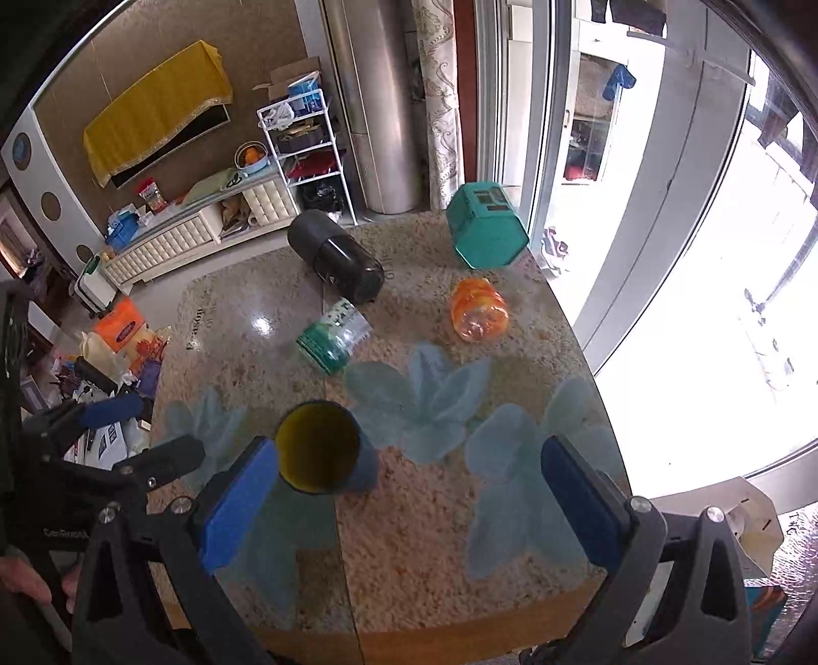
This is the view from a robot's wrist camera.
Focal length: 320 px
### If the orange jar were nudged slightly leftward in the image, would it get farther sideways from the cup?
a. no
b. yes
a

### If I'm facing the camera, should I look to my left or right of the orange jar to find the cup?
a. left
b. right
b

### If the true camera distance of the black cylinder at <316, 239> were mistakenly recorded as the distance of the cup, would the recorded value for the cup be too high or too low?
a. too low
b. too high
b

